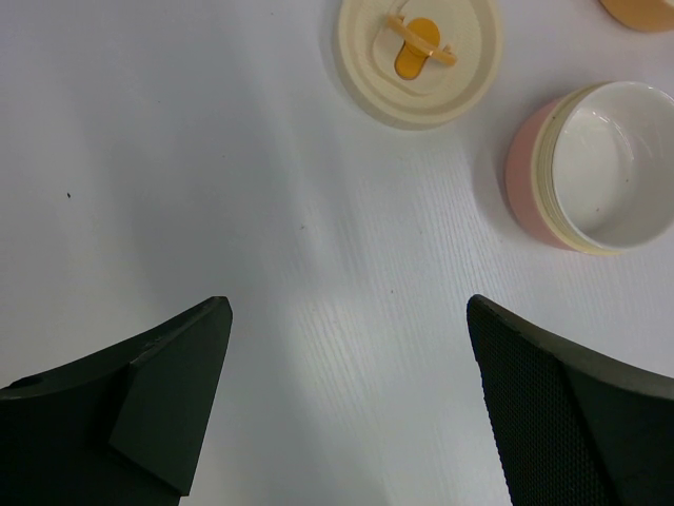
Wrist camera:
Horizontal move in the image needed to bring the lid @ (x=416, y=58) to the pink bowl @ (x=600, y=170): right.
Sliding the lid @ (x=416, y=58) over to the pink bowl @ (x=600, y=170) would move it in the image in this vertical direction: down.
